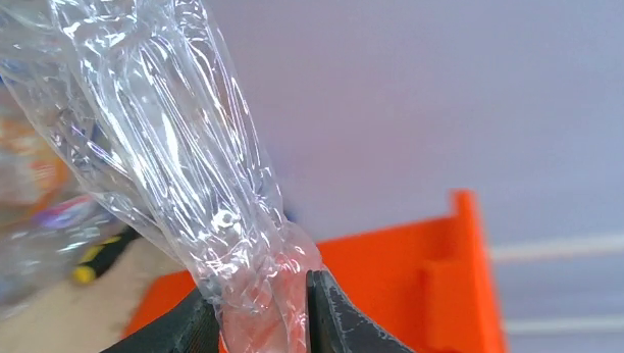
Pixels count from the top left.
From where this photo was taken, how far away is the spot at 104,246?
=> Around 17.4 in
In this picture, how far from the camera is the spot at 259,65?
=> Around 24.9 in
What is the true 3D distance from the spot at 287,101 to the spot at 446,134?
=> Around 9.7 in
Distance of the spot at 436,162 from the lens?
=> Around 28.4 in
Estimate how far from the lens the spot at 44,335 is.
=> Around 15.1 in
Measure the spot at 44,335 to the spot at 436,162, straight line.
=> Around 23.1 in
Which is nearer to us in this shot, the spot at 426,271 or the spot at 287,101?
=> The spot at 426,271
